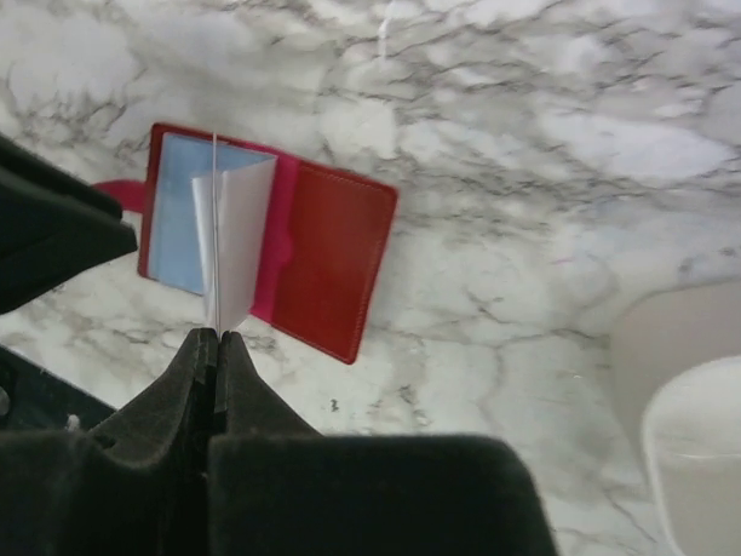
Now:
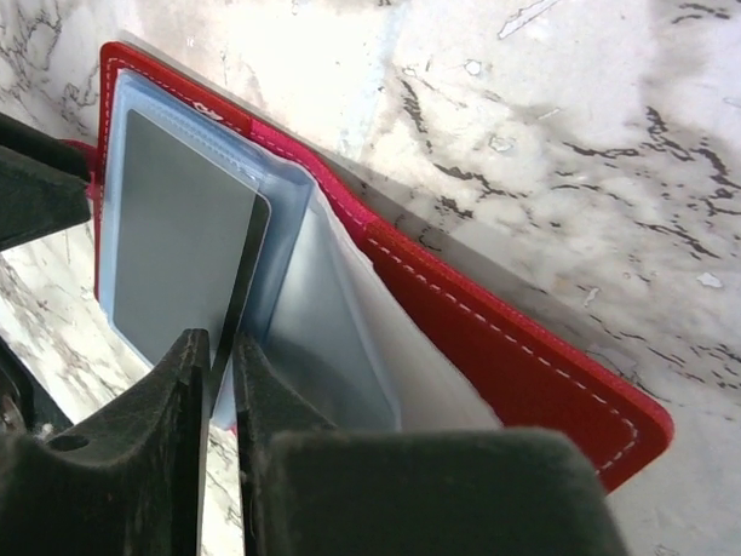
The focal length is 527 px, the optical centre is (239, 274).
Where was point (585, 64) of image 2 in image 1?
[379, 134]
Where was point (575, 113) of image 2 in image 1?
[378, 148]
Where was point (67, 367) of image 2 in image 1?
[74, 334]
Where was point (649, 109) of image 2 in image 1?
[397, 147]
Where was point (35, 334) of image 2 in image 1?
[39, 318]
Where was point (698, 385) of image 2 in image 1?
[420, 227]
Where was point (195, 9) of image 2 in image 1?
[226, 107]
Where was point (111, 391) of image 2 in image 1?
[124, 337]
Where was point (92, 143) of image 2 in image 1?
[140, 171]
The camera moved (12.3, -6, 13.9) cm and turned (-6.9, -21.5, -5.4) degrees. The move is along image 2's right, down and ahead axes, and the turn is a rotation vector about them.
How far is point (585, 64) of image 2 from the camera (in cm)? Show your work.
Match in image 1: (379, 134)
Lens distortion: small
Corrected for the turn = (379, 134) rotated by (6.9, 21.5, 5.4) degrees = (662, 53)
Disparity in x = 662 - 585 = 77 px
Pixels from centre = 662 - 239 = 423 px
Depth = (focal length · move right - pixels from centre · move ahead) / disparity = (527 · 12.3 - 423 · 13.9) / 77 = (6482.1 - 5879.7) / 77 = 602.4 / 77 = 7.8 cm
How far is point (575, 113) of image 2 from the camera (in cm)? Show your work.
Match in image 1: (378, 148)
Lens distortion: small
Corrected for the turn = (378, 148) rotated by (6.9, 21.5, 5.4) degrees = (657, 72)
Disparity in x = 657 - 575 = 82 px
Pixels from centre = 657 - 239 = 418 px
Depth = (focal length · move right - pixels from centre · move ahead) / disparity = (527 · 12.3 - 418 · 13.9) / 82 = (6482.1 - 5810.2) / 82 = 671.9 / 82 = 8.2 cm
